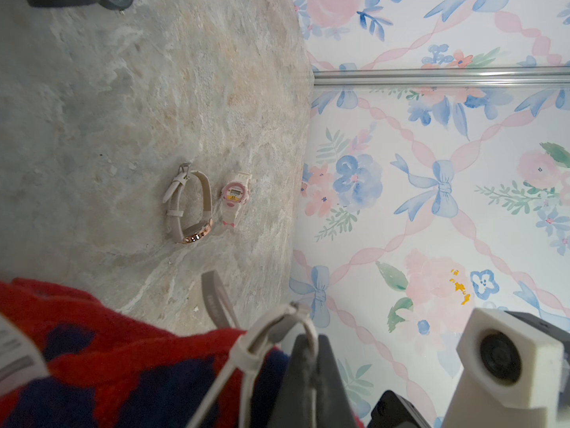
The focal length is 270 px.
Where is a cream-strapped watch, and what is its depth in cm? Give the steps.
Location: (185, 235)
Opposite edges: (179, 168), (198, 239)
Span in the image = sqrt((198 - 179)^2 + (239 - 168)^2) = 73 px
Real span: about 6.5 cm
Distance from the camera = focal length * real span / span in the image = 270 * 6.5 / 73 = 24.0 cm
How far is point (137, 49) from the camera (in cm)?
20.0
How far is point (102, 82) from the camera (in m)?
0.177
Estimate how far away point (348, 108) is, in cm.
74.4
